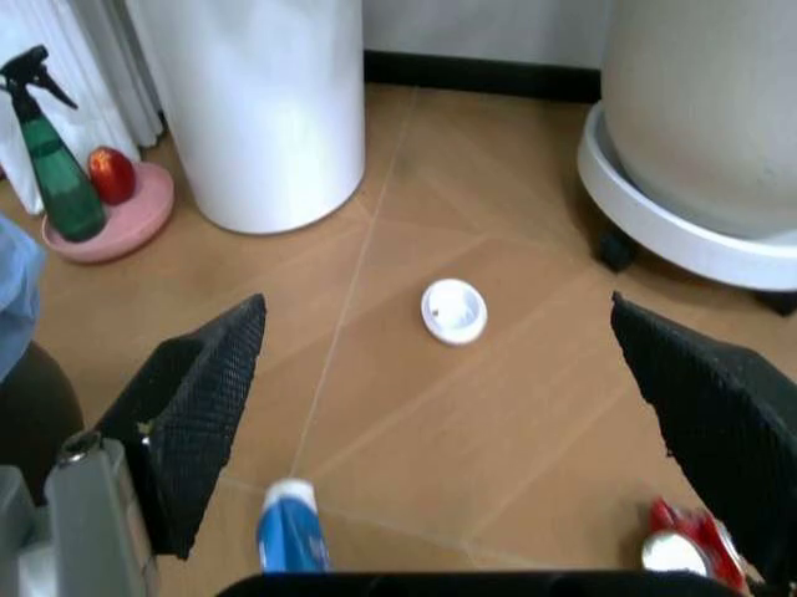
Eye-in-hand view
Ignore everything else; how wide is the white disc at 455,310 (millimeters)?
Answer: 94 mm
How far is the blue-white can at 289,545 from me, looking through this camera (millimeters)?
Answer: 363 mm
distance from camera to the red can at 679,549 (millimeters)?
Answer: 354 mm
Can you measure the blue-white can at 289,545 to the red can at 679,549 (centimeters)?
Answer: 35.2 cm
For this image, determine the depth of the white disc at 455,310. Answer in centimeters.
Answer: 57.2 cm
